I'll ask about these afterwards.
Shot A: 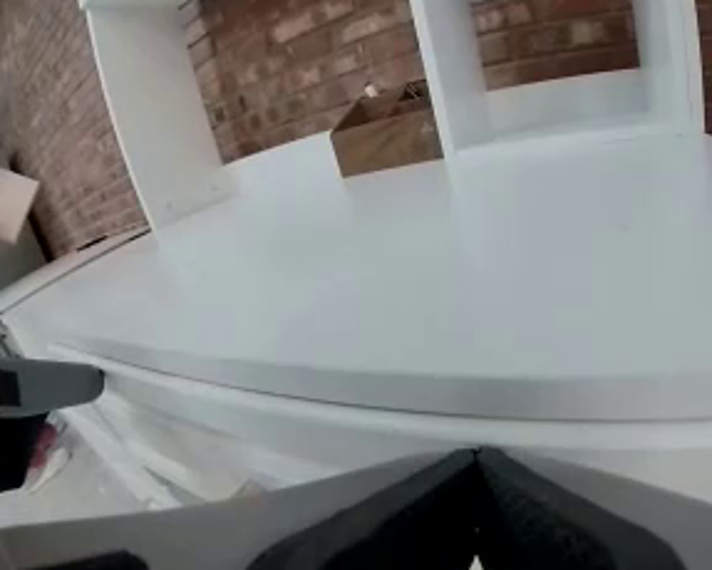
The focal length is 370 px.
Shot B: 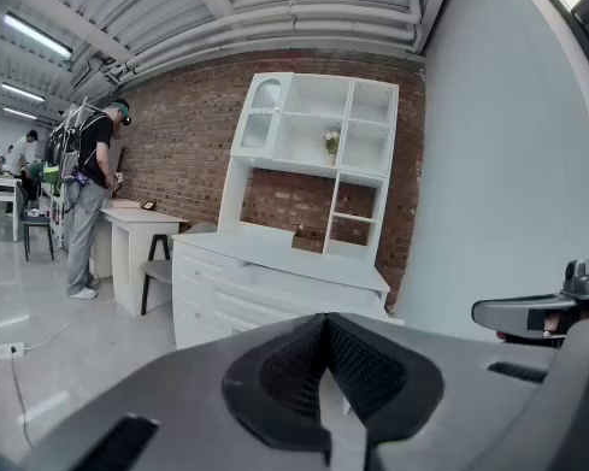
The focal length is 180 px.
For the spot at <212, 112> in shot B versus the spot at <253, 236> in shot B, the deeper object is the spot at <212, 112> in shot B.
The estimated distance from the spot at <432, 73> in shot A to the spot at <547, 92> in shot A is 26 cm.
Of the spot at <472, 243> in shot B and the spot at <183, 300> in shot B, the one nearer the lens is the spot at <472, 243> in shot B.
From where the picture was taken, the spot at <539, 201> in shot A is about 20 cm away.
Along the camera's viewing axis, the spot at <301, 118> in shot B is 103 cm out.
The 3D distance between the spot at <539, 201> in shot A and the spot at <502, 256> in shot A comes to 8 cm.
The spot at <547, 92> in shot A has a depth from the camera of 50 cm.
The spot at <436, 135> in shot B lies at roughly 88 cm from the camera.
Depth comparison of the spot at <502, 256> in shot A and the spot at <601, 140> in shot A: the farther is the spot at <601, 140> in shot A.
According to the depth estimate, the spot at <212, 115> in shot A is 101 cm from the camera.
